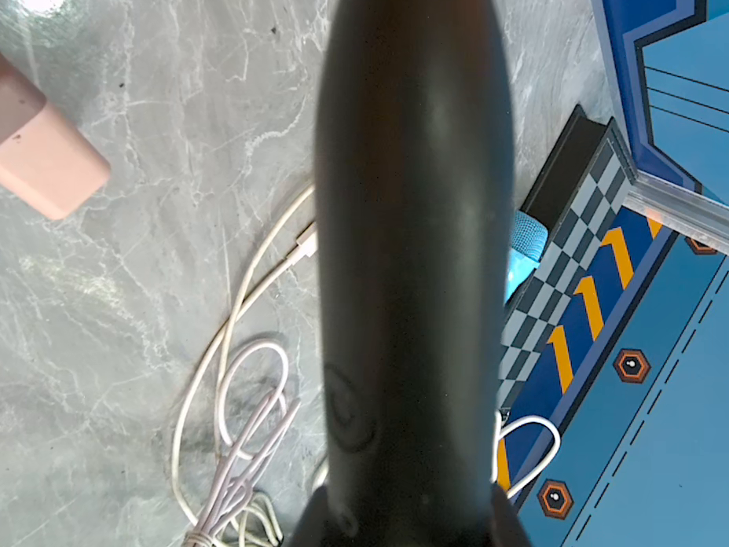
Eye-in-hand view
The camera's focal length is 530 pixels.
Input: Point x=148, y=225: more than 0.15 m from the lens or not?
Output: Yes
